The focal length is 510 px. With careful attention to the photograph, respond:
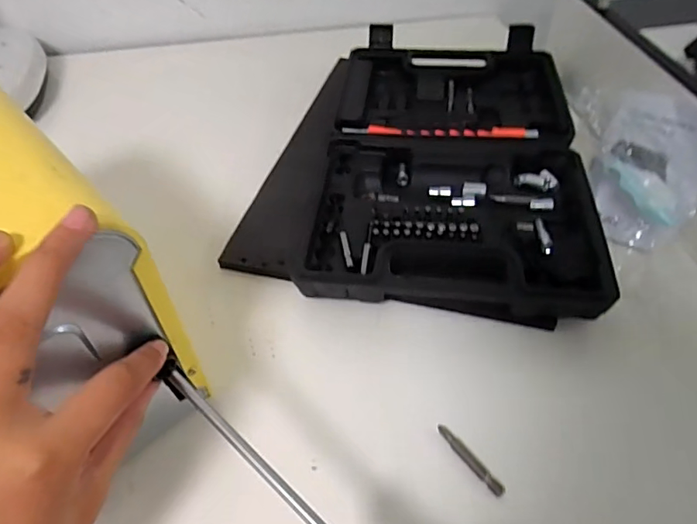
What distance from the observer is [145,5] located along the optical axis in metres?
0.64

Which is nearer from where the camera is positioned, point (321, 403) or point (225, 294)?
point (321, 403)

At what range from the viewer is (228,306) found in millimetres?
365

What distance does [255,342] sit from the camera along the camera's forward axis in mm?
345

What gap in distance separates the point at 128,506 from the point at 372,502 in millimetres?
133

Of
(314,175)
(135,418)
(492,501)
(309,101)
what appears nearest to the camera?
(135,418)

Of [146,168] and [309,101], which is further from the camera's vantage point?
[309,101]

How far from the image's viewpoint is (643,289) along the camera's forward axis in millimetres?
353

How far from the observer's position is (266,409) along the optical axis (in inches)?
12.38

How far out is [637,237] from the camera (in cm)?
37.2

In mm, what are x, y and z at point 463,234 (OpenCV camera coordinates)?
(81, -19, 355)

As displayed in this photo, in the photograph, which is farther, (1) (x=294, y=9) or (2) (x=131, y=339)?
(1) (x=294, y=9)

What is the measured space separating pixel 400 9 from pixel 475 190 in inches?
15.20

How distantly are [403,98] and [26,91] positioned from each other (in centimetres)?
39.9

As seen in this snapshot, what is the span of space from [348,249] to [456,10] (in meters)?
0.49

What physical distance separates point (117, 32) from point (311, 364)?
1.847ft

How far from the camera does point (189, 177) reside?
0.45 m

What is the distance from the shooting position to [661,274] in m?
0.35

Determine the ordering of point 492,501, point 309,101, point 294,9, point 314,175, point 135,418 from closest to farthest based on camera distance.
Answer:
point 135,418 → point 492,501 → point 314,175 → point 309,101 → point 294,9

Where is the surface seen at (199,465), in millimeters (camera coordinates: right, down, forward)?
(-86, 117, 292)

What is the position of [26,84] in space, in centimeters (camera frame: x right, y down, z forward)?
(-34.4, -19.0, 54.2)

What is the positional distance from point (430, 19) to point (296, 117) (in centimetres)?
29.5

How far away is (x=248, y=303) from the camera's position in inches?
14.39
